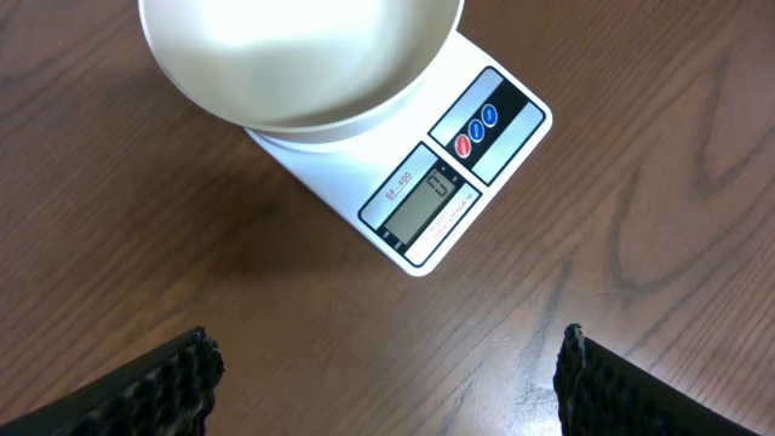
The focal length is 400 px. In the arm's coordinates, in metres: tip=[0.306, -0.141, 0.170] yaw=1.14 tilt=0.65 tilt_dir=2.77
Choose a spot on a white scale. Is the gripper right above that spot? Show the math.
White scale: at (409, 177)
Where the gripper would land: (400, 318)
Error right in the image ~ 0.006 m
Error up in the image ~ 0.093 m
Image right, in the arm's axes = (cos(yaw), sin(yaw)) = (cos(1.14), sin(1.14)) = (0.418, 0.909)
Image up, in the arm's axes = (-sin(yaw), cos(yaw)) = (-0.909, 0.418)
Move = error right * image right + error up * image up = 0.006 * (0.418, 0.909) + 0.093 * (-0.909, 0.418) = (-0.082, 0.044) m
New position = tip + move = (0.306, -0.141) + (-0.082, 0.044) = (0.224, -0.097) m
Distance to move = sqrt((-0.082)**2 + 0.044**2) = 0.093 m
Lined up (within 0.02 m)? 0.093 >= 0.02, so no
